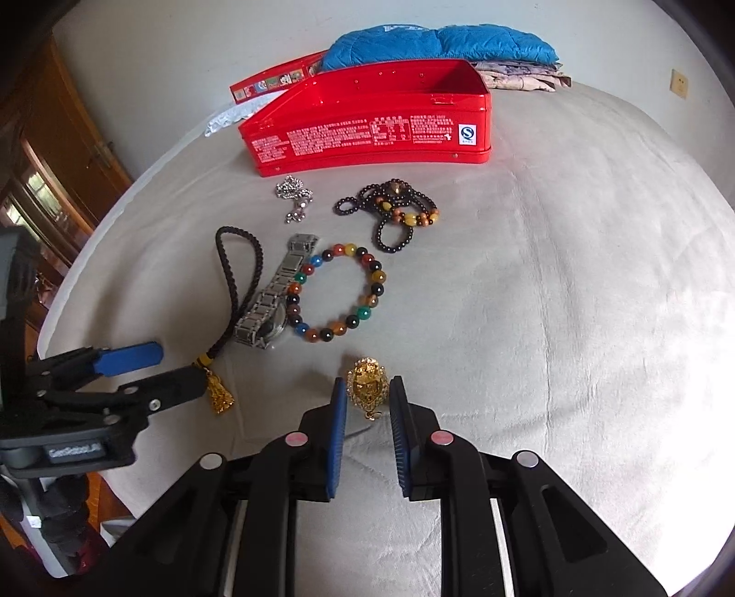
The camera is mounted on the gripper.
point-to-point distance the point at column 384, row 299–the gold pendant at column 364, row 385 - 0.053 metres.
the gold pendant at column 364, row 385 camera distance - 0.131 metres.
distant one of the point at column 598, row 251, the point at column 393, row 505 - The point at column 598, row 251.
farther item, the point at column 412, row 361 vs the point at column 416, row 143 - The point at column 416, row 143.
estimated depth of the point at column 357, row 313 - 0.156 metres.
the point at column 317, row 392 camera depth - 0.140 metres.
